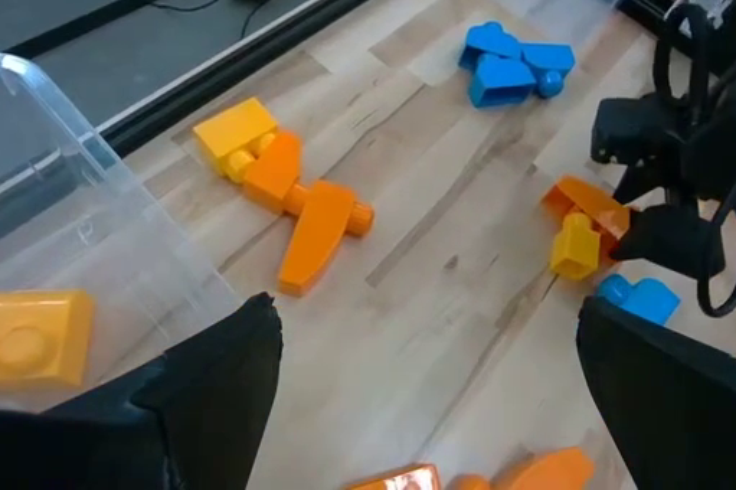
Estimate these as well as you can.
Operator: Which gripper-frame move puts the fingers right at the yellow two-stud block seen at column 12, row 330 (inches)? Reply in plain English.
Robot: 9.8 in to the left, 3.9 in down and 6.1 in forward to reach the yellow two-stud block seen at column 12, row 330.
